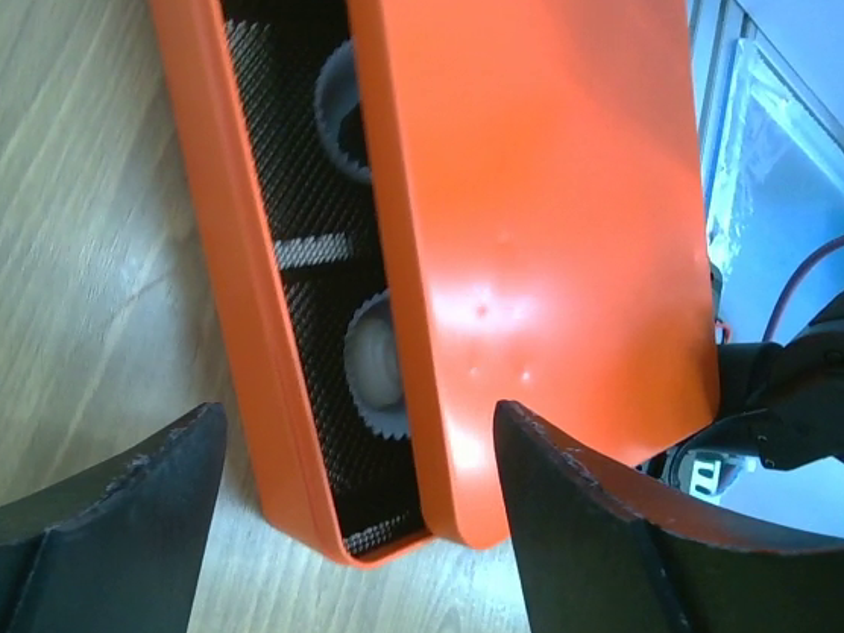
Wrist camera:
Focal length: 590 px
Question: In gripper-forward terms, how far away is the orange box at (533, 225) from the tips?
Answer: Around 87 mm

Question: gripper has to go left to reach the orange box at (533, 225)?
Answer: No

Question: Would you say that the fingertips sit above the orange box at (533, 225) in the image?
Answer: No

